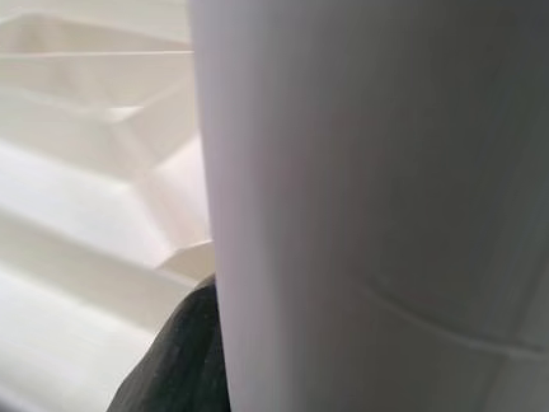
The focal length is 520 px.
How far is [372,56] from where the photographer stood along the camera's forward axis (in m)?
0.042

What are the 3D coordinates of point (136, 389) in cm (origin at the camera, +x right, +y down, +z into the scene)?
(-1.6, 2.1, 6.0)

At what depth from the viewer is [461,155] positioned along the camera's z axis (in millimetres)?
44

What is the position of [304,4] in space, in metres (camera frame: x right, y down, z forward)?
(0.002, -0.016, 0.043)

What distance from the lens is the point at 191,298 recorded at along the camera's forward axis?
70mm

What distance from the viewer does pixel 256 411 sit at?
0.057m

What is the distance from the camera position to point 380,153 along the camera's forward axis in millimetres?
45

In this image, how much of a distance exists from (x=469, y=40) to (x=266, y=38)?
0.017 meters

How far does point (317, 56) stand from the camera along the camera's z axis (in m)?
0.044

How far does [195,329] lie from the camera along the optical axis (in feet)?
0.214

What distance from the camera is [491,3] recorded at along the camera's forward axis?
0.039m

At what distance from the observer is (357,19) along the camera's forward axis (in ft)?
0.135

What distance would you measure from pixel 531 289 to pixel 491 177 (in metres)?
0.014

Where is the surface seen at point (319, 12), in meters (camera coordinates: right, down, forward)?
(0.004, -0.016, 0.042)
